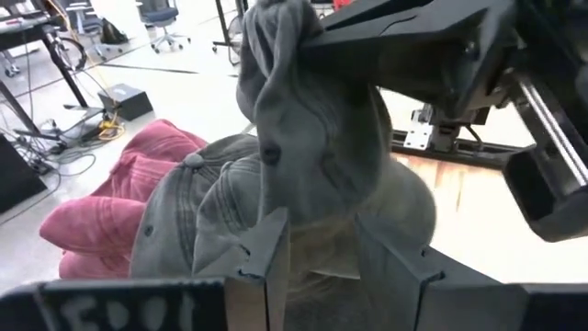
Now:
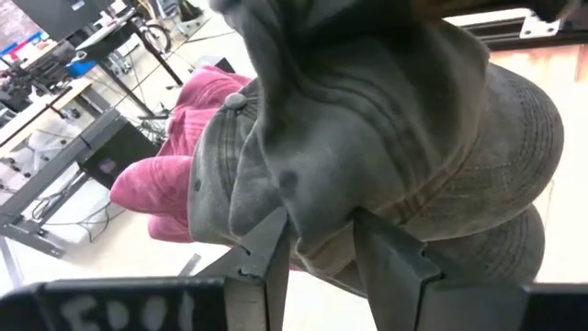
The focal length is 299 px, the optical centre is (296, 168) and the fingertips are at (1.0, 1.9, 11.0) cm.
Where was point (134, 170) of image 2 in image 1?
[76, 206]
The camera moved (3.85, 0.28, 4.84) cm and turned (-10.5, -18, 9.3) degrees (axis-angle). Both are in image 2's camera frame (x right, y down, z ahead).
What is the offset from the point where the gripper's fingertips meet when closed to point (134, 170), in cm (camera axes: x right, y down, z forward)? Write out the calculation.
Match in image 1: (76, 206)
Lens distortion: small
With the camera's turn undone = (76, 206) rotated by (10.5, 18, -9.3) degrees = (202, 172)
Disparity in x = 202 - 134 = 68 px
Pixels from centre = 202 - 296 = -94 px
Depth = (focal length × move right - pixels from centre × move ahead) / disparity = (299 × 3.85 - (-94) × 4.84) / 68 = (1151.15 - (-454.96)) / 68 = 1606.11 / 68 = 23.6 cm
Right of the camera = (x - centre x) × depth / focal length = (134 - 296) × 23.6 / 299 = -12.8 cm
Down from the camera = (y - centre y) × depth / focal length = (170 - 168) × 23.6 / 299 = 0.2 cm
Offset = (right, down, depth) - fingertips = (-12.8, 0.2, 23.6) - (1.0, 1.9, 11.0) = (-13.8, -1.7, 12.6) cm
Between the fingers? no
